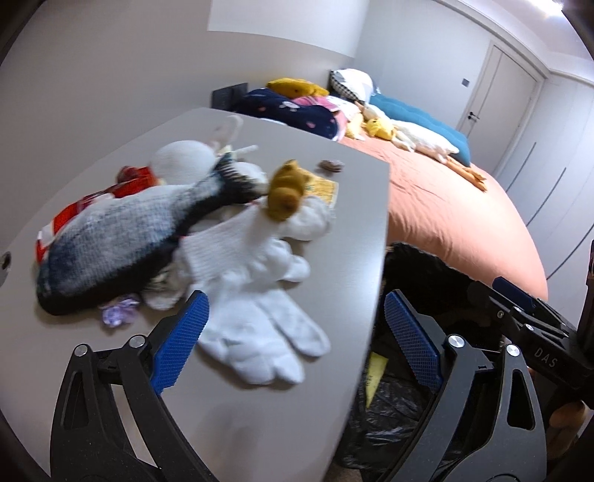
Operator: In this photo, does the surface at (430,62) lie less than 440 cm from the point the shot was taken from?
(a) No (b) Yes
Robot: (b) Yes
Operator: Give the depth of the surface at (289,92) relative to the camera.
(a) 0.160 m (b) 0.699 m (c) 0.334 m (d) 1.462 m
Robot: (b) 0.699 m
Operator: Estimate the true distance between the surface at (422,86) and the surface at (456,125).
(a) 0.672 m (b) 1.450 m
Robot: (a) 0.672 m
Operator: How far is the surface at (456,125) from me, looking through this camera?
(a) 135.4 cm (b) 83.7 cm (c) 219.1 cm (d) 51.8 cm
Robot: (c) 219.1 cm
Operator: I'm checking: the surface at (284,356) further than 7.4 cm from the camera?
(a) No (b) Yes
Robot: (b) Yes
